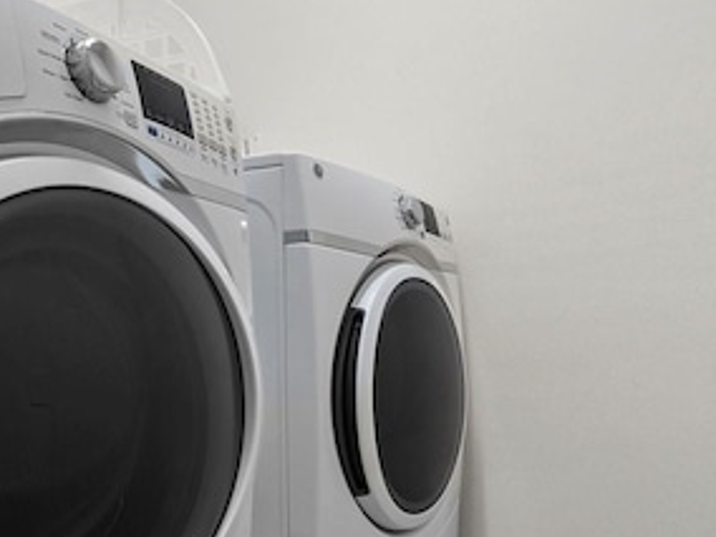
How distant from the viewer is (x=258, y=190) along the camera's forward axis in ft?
4.49

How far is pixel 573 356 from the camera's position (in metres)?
1.81

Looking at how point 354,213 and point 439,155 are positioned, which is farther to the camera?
point 439,155

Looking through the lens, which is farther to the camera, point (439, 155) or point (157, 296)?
point (439, 155)

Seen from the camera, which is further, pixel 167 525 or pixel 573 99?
pixel 573 99

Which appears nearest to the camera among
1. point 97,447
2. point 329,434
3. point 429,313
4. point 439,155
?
point 97,447

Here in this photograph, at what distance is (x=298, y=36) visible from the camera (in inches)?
84.1

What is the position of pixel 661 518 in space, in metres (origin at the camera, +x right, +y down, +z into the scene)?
(0.62, 0.51, 1.70)

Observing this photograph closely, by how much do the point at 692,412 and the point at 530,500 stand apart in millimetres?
387

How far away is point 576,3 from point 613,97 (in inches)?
8.7

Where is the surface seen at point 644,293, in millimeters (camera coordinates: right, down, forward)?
(591, 55, 1757)

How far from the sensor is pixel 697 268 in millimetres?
1721

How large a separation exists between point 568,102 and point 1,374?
1.41 m

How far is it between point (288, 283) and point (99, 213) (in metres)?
0.50

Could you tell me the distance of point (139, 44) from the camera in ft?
5.93

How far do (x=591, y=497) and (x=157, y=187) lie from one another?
1205mm

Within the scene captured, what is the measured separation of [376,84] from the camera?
6.70 ft

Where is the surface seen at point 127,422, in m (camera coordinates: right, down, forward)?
(-0.23, 0.16, 0.88)

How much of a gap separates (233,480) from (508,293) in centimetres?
100

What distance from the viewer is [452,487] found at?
1.72 m

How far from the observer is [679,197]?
1.75 metres

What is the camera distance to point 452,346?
5.72 ft

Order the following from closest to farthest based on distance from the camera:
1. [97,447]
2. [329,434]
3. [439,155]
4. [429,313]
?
[97,447] < [329,434] < [429,313] < [439,155]
